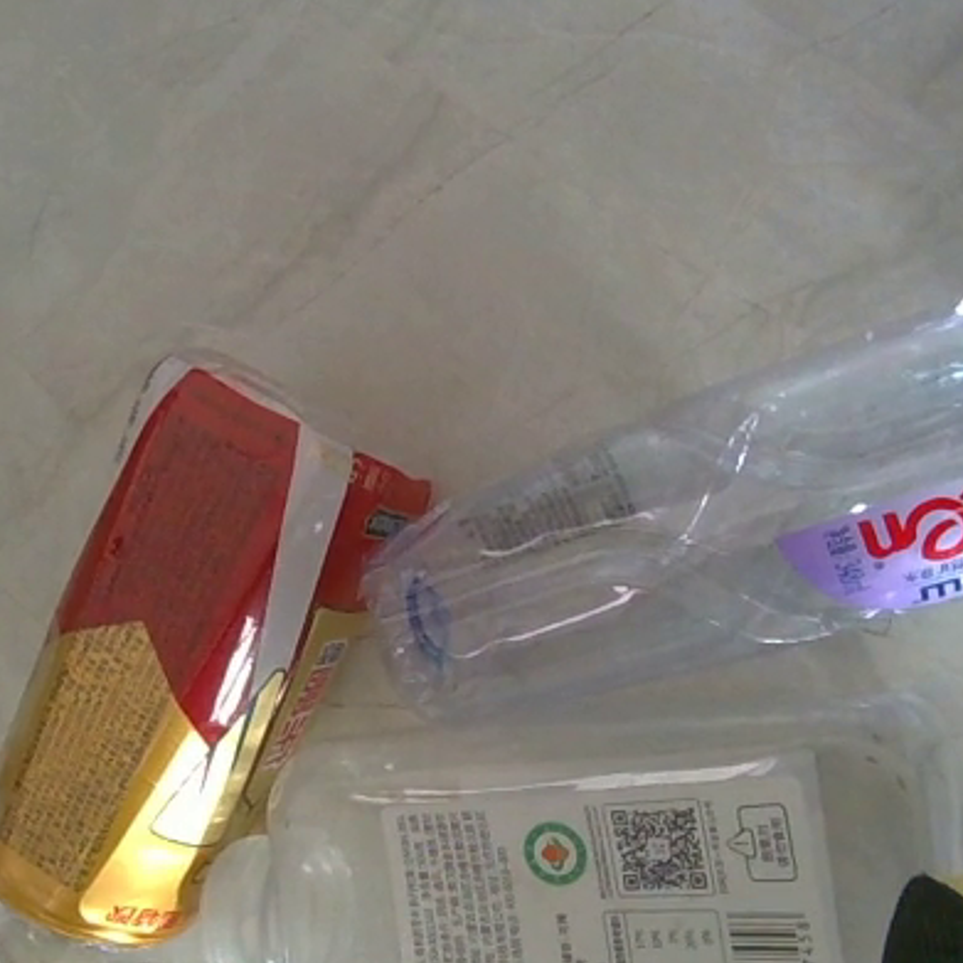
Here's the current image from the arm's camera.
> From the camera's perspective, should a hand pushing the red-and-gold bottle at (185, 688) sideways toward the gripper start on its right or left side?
Left
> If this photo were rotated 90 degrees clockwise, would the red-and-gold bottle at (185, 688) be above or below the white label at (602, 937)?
Above
